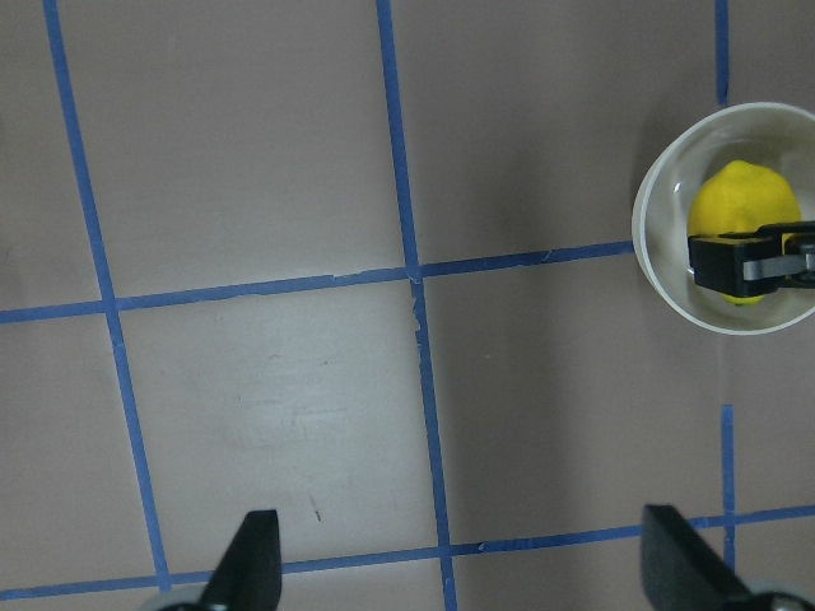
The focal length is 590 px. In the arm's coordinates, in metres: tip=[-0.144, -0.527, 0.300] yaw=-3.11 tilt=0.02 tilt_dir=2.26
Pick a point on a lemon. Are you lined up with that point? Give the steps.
Lemon: pixel (745, 196)
Spot straight below the gripper: (424, 329)
Gap right in the image: about 0.211 m
Gap up in the image: about 0.095 m
Image right, in the arm's axes = (cos(yaw), sin(yaw)) = (cos(-3.11), sin(-3.11)) = (-1.000, -0.032)
Image up, in the arm's axes = (-sin(yaw), cos(yaw)) = (0.032, -1.000)
Move = gap right * image right + gap up * image up = 0.211 * (-1.000, -0.032) + 0.095 * (0.032, -1.000) = (-0.208, -0.102) m
Target = tip + move = (-0.144, -0.527) + (-0.208, -0.102) = (-0.352, -0.629) m
Distance to move = sqrt((-0.208)^2 + (-0.102)^2) = 0.232 m
Lined up (within 0.02 m)? 0.232 >= 0.02, so no
